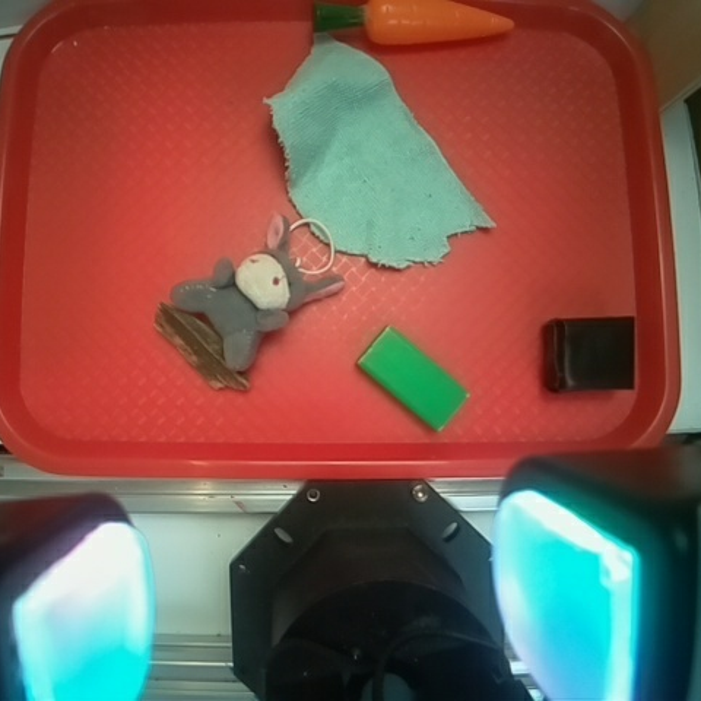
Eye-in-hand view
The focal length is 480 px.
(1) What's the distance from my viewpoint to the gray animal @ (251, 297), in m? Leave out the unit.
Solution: 0.246
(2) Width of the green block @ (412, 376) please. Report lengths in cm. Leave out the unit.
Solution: 3.1
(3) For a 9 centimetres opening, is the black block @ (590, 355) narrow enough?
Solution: Yes.
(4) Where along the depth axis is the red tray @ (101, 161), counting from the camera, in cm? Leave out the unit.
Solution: 28.7
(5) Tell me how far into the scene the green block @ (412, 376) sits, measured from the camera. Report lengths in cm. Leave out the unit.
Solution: 26.9
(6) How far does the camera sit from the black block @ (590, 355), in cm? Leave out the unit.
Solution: 26.7
